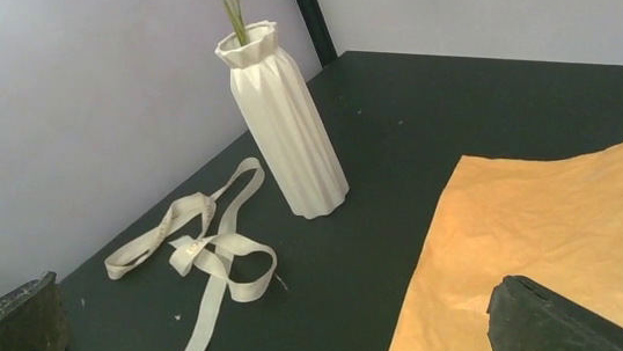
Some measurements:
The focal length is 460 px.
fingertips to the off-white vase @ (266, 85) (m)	0.39
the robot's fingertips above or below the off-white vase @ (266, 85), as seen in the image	below
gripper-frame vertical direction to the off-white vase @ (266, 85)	down
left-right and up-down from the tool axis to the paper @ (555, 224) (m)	0.26 to the right, then 0.17 down
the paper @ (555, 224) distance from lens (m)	0.41
